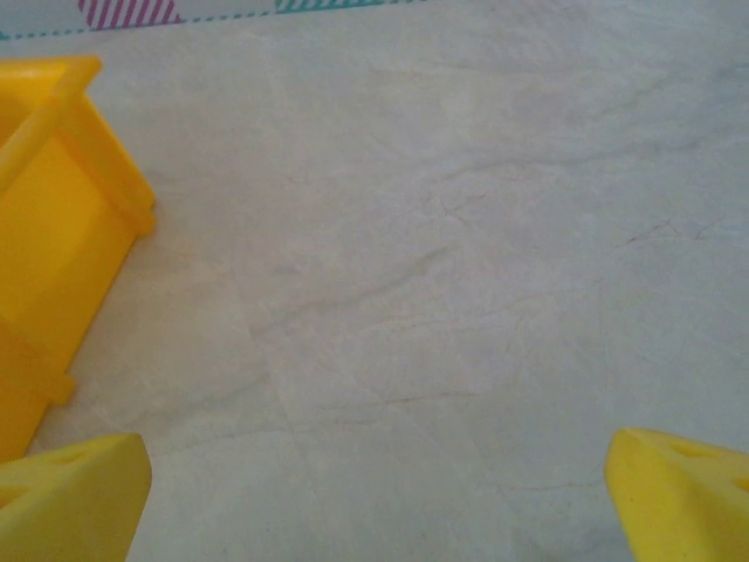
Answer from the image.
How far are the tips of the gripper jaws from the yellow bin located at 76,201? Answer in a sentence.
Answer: The separation between the fingertips and the yellow bin located at 76,201 measures 6.8 in.
